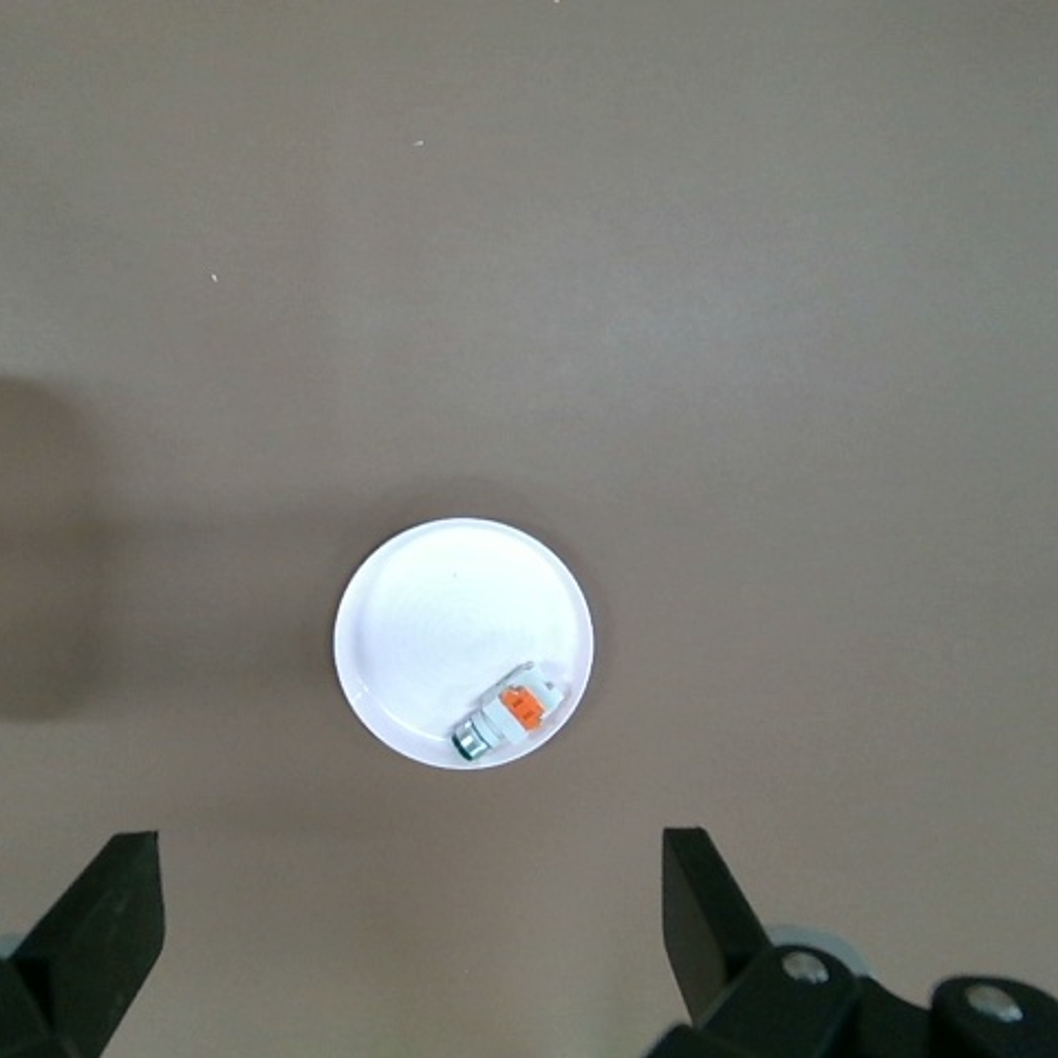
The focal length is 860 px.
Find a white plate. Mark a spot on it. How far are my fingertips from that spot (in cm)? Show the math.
Where the fingertips would meet: at (411, 843), depth ≈ 16.4 cm
White plate: at (459, 600), depth ≈ 61.7 cm
Ahead = object depth − fingertip depth = 61.7 − 16.4 = 45.3 cm
Right of the fingertips ≈ 0.5 cm
Down from the fingertips ≈ -1.1 cm
Distance = √(ahead² + right² + down²) = √(45.3² + 0.5² + (-1.1)²) = 45.3 cm
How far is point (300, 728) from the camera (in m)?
0.637
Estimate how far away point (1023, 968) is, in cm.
65.6
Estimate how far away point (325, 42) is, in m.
0.568
